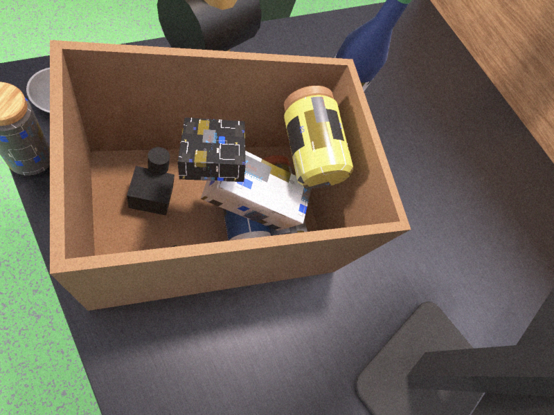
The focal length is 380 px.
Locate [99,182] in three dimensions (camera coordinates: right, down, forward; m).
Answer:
(-0.275, -0.038, 0.586)

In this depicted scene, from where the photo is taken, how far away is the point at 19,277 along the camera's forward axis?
1233 millimetres

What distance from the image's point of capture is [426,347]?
24.91 inches

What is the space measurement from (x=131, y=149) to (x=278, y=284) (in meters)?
0.326

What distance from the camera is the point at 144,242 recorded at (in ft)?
1.873

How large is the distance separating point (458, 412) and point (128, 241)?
583 mm

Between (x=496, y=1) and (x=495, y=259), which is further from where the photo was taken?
(x=496, y=1)

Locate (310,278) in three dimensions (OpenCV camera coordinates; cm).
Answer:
(5.6, 11.8, 63.1)

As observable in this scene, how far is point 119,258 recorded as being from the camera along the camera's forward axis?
345 mm

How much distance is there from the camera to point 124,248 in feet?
1.834

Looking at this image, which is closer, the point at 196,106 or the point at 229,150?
the point at 229,150

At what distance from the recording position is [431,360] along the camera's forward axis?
1.936 feet

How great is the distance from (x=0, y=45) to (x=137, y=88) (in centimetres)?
148.3

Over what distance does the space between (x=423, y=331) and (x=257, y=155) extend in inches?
16.59

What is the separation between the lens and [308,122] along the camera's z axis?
48.9cm

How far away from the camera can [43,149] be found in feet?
1.754

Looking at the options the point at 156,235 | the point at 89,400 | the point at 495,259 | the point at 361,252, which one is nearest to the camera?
the point at 361,252
